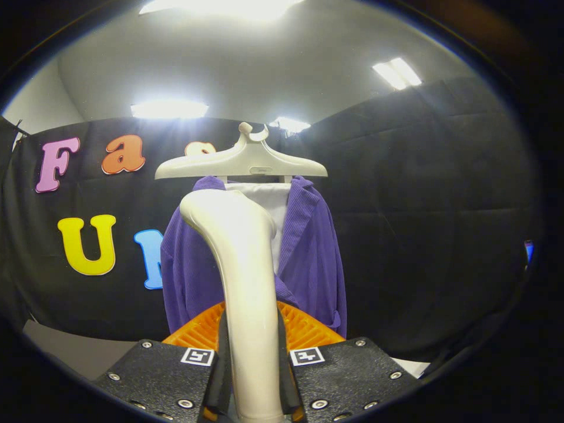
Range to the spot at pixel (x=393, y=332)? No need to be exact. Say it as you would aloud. fifty-nine centimetres
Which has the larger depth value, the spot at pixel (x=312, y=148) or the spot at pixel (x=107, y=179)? the spot at pixel (x=312, y=148)
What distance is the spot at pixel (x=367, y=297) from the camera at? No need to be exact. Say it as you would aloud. seventy-five centimetres
